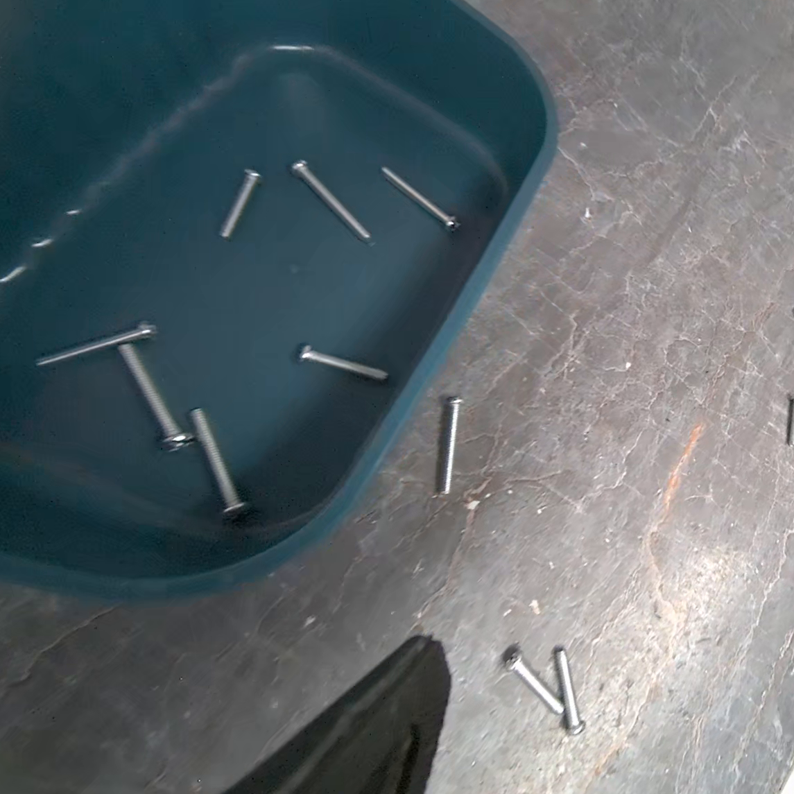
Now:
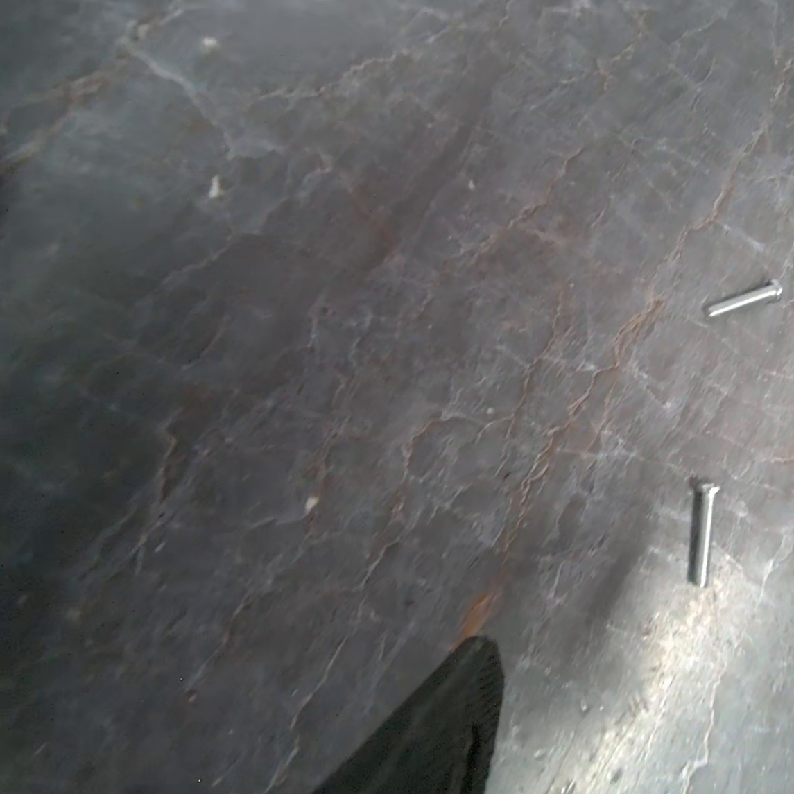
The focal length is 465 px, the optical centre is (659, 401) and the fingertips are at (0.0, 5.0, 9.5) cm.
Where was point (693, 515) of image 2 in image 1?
[789, 411]
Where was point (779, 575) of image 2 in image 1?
out of view
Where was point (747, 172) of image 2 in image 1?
out of view
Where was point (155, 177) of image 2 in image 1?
[565, 204]
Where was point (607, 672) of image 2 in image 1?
[750, 476]
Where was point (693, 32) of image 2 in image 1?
[788, 168]
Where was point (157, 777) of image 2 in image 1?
[575, 468]
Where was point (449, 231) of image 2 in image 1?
[681, 251]
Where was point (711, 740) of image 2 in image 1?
out of view
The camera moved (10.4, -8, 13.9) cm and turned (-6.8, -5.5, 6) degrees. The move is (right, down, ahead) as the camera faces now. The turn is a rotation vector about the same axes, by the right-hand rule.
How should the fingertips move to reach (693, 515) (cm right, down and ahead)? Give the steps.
Same point in image 1: (789, 411)
Lens distortion: small
Corrected for the turn = (789, 411) rotated by (6.8, 5.5, -6) degrees = (837, 339)
Shift in y = 339 − 515 = -176 px
Pixels from centre = 339 − 401 = -62 px
Depth = (focal length × move down − pixels from centre × move ahead) ÷ shift = (465 × (-8) − (-62) × 13.9) ÷ (-176) = (-3720 − (-861.8)) ÷ (-176) = -2858.2 ÷ (-176) = 16.2 cm
Right of the camera ≈ 1.2 cm
Down from the camera ≈ 3.7 cm
Offset = (right, down, depth) − fingertips = (1.2, 3.7, 16.2) − (0.0, 5.0, 9.5) = (1.2, -1.3, 6.7) cm
Would the fingertips close on that exact spot? no
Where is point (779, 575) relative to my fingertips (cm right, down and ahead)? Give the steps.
Same point in image 1: out of view, so can't triangulate
Estimated depth ≈ 17.4 cm
Right of the camera ≈ 4.5 cm
Down from the camera ≈ 6.1 cm
Offset = (right, down, depth) − fingertips = (4.5, 6.1, 17.4) − (0.0, 5.0, 9.5) = (4.5, 1.1, 7.9) cm
Would the fingertips close on that exact spot? no
